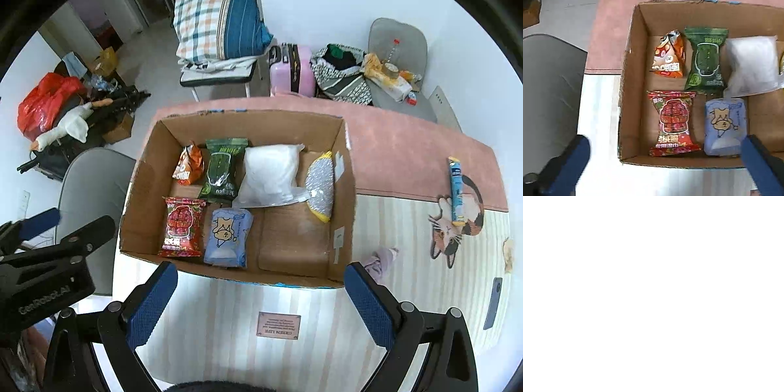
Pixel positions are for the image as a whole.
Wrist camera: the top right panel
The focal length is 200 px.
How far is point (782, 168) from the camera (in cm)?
7.8
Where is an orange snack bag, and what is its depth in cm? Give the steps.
Location: (668, 59)
Opposite edges: (666, 76), (672, 31)
Size in the image = sqrt((672 - 666)^2 + (76 - 31)^2) = 45 px
Physical size: about 8.0 cm
Depth = focal length * physical size / size in the image = 200 * 8.0 / 45 = 35.6 cm
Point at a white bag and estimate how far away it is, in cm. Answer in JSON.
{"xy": [752, 64], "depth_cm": 31.0}
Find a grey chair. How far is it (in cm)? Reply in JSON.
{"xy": [539, 103], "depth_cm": 33.9}
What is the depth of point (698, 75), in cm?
33.5
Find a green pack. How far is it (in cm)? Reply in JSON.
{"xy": [705, 60], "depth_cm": 33.4}
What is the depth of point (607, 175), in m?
0.330
